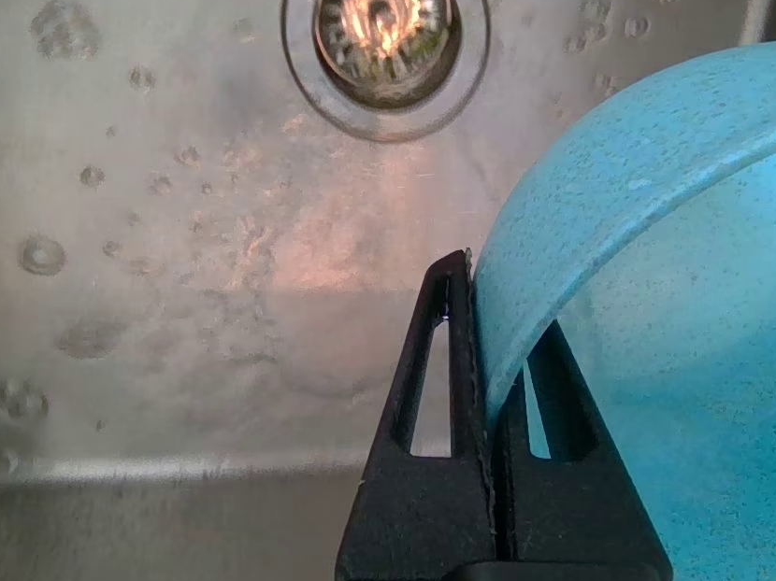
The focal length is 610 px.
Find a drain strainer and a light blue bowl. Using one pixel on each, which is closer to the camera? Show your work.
Drain strainer: pixel (385, 14), depth: about 35.5 cm
Light blue bowl: pixel (751, 231), depth: about 14.2 cm
Compare the depths: 14.2 < 35.5
Answer: light blue bowl
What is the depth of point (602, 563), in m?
0.068
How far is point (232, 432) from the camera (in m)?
0.385
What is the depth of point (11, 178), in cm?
32.6
